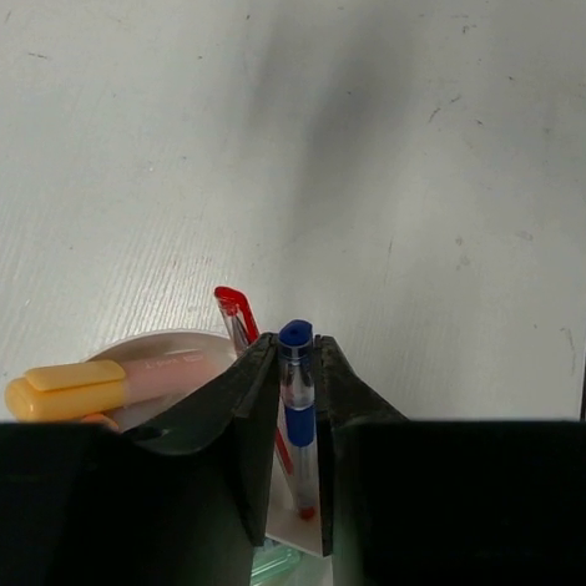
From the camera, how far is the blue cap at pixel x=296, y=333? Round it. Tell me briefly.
Roughly 5 inches.
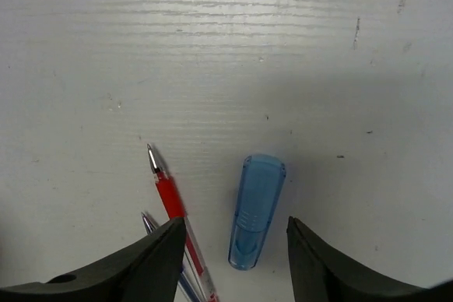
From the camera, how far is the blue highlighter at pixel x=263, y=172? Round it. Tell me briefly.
Roughly 7 inches.
